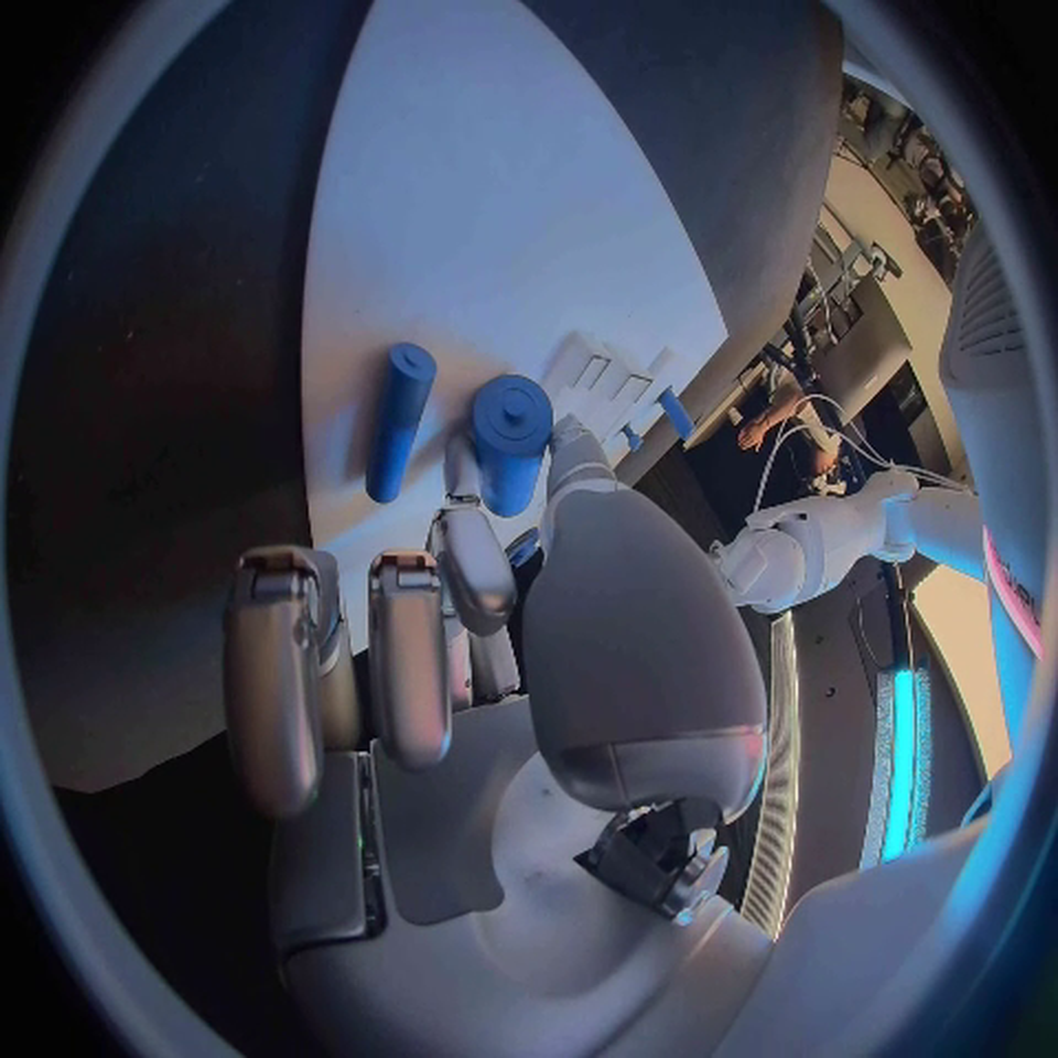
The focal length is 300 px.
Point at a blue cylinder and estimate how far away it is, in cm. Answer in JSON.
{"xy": [408, 369], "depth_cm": 7.3}
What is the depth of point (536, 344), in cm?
11.8
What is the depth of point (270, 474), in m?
0.079
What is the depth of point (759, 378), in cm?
123.8
